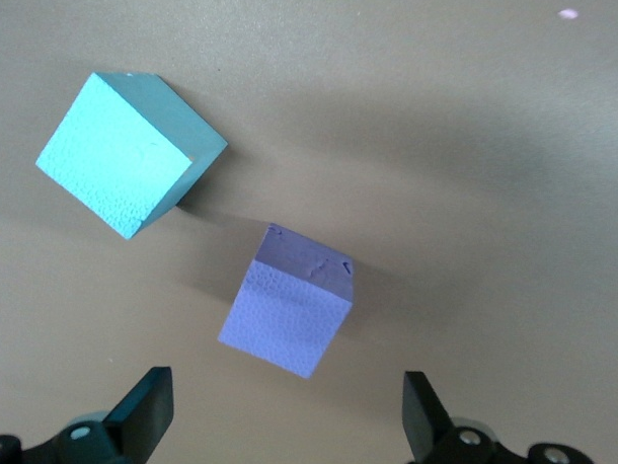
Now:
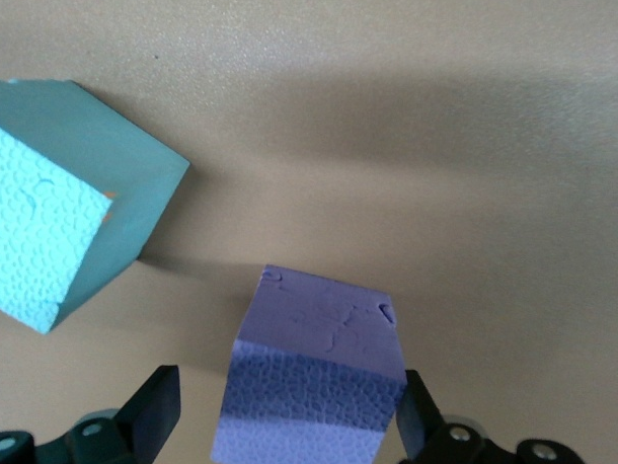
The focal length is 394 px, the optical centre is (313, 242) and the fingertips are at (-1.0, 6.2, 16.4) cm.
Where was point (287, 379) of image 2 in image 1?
[280, 290]
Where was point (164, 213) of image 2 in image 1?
[202, 175]
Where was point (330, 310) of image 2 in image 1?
[311, 258]
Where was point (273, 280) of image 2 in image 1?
[275, 232]
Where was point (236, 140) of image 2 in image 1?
[262, 133]
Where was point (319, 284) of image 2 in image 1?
[305, 241]
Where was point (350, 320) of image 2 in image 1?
[323, 266]
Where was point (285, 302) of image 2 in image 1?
[282, 246]
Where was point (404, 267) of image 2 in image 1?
[364, 240]
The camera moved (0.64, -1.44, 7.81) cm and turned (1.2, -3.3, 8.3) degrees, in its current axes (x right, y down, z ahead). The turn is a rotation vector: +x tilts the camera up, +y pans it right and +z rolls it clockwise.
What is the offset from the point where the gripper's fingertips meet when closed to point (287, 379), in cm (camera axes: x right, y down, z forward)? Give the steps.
Same point in image 1: (280, 290)
Lens distortion: small
With the camera's turn undone = (280, 290) rotated by (-1.2, 3.3, -8.3) degrees = (310, 301)
Shift in y = 301 − 379 = -78 px
Pixels from centre = 301 − 242 = 59 px
Depth = (focal length × move down − pixels from centre × move ahead) ÷ shift = (394 × (-1.44) − 59 × 7.81) ÷ (-78) = (-567.36 − 460.79) ÷ (-78) = -1028.15 ÷ (-78) = 13.2 cm
Right of the camera = (x − centre x) × depth ÷ focal length = (287 − 313) × 13.2 ÷ 394 = -0.9 cm
Down from the camera = (y − centre y) × depth ÷ focal length = (379 − 242) × 13.2 ÷ 394 = 4.6 cm
Offset = (right, down, depth) − fingertips = (-0.9, 4.6, 13.2) − (-1.0, 6.2, 16.4) = (0.1, -1.6, -3.2) cm
Between the fingers? no
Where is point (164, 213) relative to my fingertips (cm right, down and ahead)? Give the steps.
Same point in image 1: (202, 175)
Lens distortion: small
With the camera's turn undone = (202, 175) rotated by (-1.2, 3.3, -8.3) degrees = (219, 199)
Shift in x = 219 − 164 = 55 px
Pixels from centre = 219 − 313 = -94 px
Depth = (focal length × move right − pixels from centre × move ahead) ÷ shift = (394 × 0.64 − (-94) × 7.81) ÷ 55 = (252.16 − (-734.14)) ÷ 55 = 986.3 ÷ 55 = 17.9 cm
Right of the camera = (x − centre x) × depth ÷ focal length = (164 − 313) × 17.9 ÷ 394 = -6.8 cm
Down from the camera = (y − centre y) × depth ÷ focal length = (213 − 242) × 17.9 ÷ 394 = -1.3 cm
Offset = (right, down, depth) − fingertips = (-6.8, -1.3, 17.9) − (-1.0, 6.2, 16.4) = (-5.8, -7.5, 1.5) cm
Between the fingers? no
